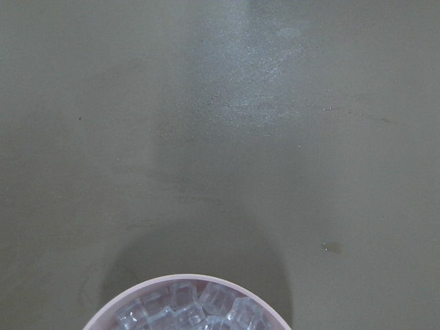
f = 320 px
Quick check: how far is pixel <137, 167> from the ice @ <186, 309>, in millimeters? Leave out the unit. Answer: 164
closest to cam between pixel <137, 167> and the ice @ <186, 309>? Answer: ice @ <186, 309>
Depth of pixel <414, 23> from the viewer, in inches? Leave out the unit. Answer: 15.0
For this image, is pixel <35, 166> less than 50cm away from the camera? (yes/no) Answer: yes
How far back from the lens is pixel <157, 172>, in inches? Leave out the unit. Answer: 14.3
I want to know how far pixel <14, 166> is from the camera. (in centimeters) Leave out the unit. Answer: 37.4
